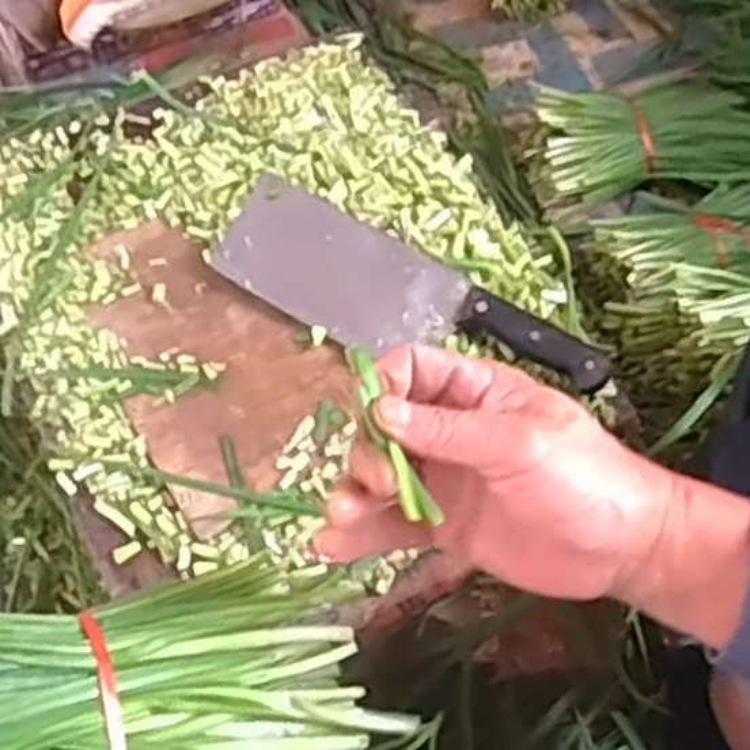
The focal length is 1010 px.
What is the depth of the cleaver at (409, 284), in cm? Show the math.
Edge pixels: (241, 208), (593, 394)
Real size ≈ 27.7 cm
Apparent size = √((593 - 241)² + (394 - 208)²) = 398 px
Distance = focal length · real size / apparent size = 1010 · 27.7 / 398 = 70.3 cm
